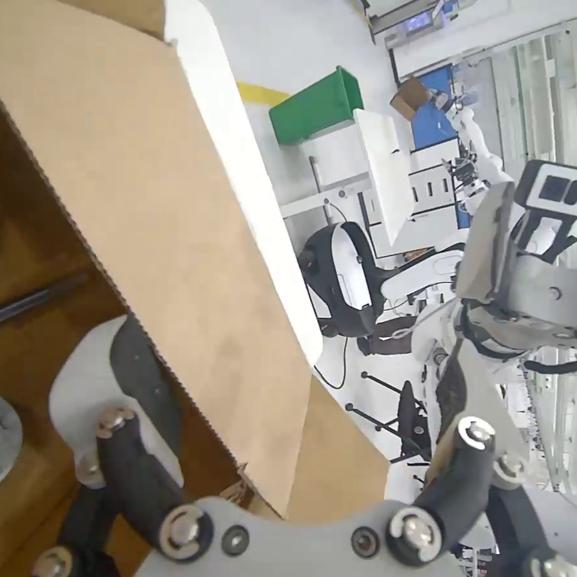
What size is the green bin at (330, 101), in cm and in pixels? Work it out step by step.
Physical size ~ 51.5 cm
Edges: (276, 136), (357, 84)
Apparent size = sqrt((357 - 276)**2 + (136 - 84)**2) = 96 px
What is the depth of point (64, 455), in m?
0.223
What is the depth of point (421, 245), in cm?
274.3
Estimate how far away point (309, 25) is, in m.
2.471
